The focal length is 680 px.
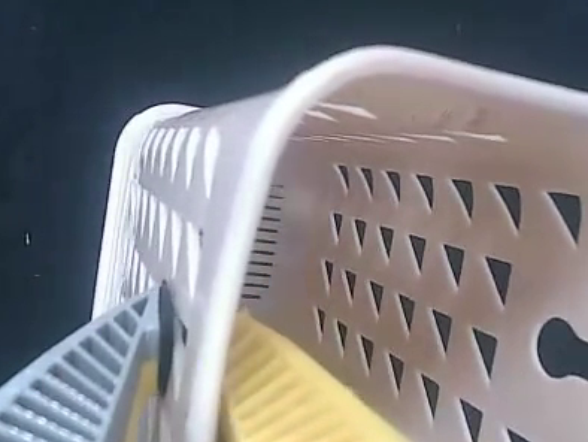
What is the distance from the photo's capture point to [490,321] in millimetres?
151

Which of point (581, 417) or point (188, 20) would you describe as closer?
point (581, 417)

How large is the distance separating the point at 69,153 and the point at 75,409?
8.44 inches

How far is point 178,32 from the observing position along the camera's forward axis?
0.312m

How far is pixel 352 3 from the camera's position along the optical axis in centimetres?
33.5

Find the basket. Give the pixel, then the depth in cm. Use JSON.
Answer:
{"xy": [451, 276], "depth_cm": 16.4}

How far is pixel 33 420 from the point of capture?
0.285 feet

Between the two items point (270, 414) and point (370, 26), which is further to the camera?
point (370, 26)

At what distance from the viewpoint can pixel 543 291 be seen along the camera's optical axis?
5.42 inches

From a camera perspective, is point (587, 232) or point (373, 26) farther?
point (373, 26)

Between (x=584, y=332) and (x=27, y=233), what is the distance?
0.220 meters

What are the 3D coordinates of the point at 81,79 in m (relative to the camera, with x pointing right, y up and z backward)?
(-0.095, 0.063, -0.295)

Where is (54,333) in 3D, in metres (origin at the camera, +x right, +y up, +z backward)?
(-0.098, -0.046, -0.274)

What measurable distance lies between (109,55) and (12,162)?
0.214 feet

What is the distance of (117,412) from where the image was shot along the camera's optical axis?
0.093 meters

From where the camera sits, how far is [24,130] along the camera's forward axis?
0.283 metres

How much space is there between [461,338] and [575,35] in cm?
26.2

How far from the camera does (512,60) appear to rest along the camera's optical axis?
0.353m
